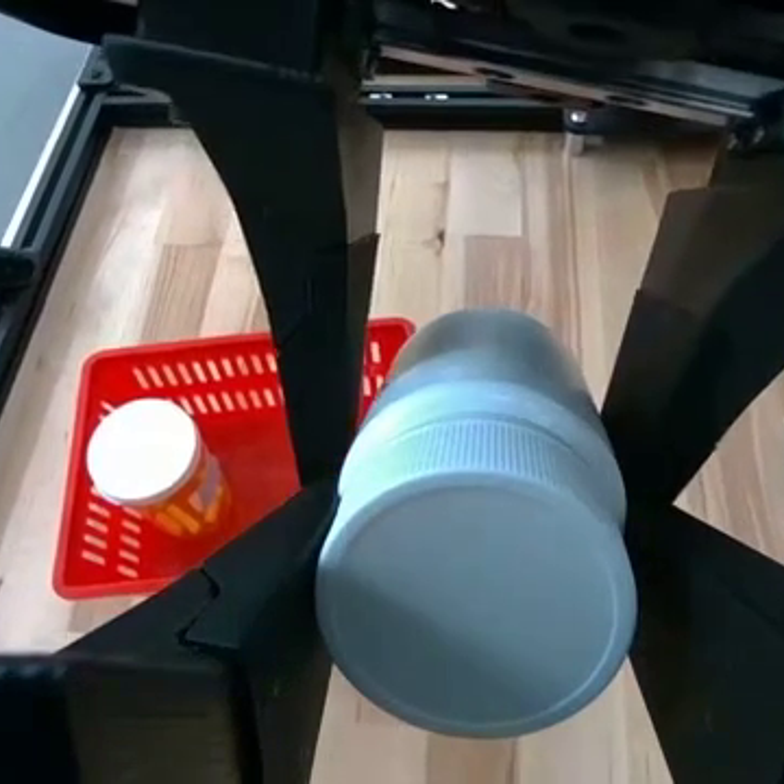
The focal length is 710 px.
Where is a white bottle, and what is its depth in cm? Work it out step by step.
Pixel: (478, 534)
Edge pixels: (334, 523), (623, 523)
Span in pixels = 623 - 334 = 289 px
Actual span ~ 3.1 cm
Distance from the camera = focal length * actual span / span in pixels = 710 * 3.1 / 289 = 7.6 cm
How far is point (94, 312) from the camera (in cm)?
40.3
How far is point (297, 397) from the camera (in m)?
0.108
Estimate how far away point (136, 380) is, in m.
0.330
